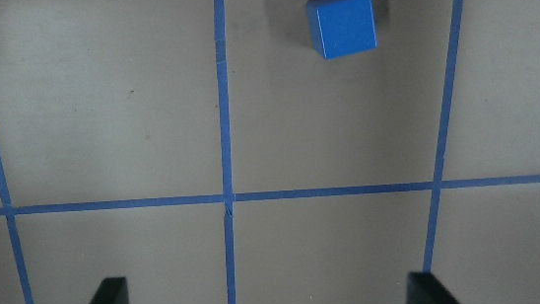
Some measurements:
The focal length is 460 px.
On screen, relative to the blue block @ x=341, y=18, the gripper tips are lower.
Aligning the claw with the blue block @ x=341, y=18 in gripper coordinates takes 8.5 centimetres to the right and 11.9 centimetres up.
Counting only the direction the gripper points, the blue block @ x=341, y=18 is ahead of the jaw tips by 26.1 centimetres.
